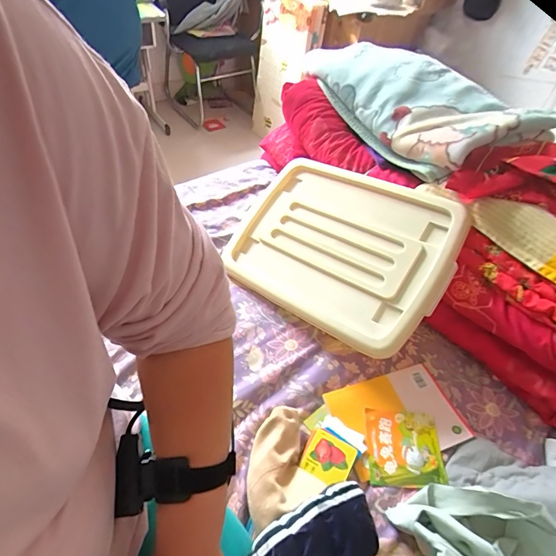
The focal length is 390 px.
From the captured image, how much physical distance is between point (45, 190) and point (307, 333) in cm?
71.7

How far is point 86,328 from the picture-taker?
0.705ft

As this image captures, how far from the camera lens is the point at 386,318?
0.774 meters

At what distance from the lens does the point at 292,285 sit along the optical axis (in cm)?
87.3

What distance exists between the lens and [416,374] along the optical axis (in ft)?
2.646

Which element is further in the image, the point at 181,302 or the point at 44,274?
the point at 181,302

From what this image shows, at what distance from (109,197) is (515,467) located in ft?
2.586

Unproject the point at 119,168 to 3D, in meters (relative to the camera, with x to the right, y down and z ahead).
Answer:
(-0.082, -0.057, 0.200)

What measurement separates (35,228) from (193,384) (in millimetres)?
197

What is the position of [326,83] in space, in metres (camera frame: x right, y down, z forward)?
(0.126, -0.510, 1.032)

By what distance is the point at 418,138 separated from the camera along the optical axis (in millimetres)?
847

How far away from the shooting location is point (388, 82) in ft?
3.272

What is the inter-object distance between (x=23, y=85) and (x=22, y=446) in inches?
6.86

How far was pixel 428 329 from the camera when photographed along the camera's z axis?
0.883 metres

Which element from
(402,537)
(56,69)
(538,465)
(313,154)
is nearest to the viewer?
(56,69)

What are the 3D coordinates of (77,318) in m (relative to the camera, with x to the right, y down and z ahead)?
(-0.109, 0.022, 0.206)

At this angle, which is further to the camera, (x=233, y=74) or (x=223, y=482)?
(x=233, y=74)

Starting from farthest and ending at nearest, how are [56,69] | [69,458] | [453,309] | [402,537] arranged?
[453,309]
[402,537]
[69,458]
[56,69]

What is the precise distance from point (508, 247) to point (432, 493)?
0.474m

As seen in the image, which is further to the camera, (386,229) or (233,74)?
(233,74)

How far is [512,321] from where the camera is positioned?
743 mm

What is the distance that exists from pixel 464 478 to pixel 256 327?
47.6 cm

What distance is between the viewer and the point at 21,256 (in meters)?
0.171
